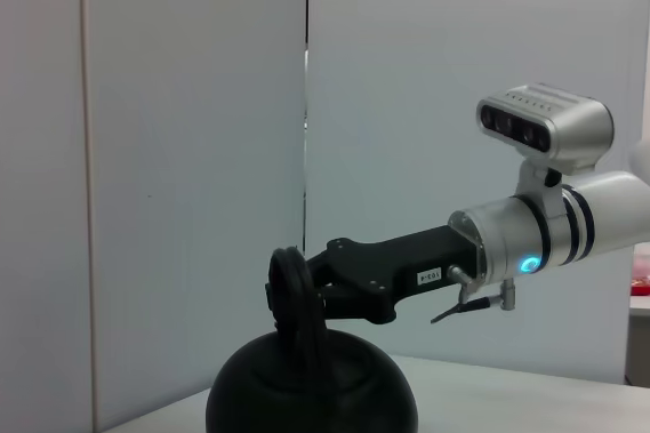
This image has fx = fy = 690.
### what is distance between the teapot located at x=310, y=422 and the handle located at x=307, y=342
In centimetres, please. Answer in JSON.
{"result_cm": 4.3}

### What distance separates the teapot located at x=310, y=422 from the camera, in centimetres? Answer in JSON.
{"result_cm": 37.5}

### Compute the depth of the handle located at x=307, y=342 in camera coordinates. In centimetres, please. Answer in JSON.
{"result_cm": 38.5}

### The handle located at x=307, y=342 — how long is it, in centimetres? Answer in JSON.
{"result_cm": 8.1}

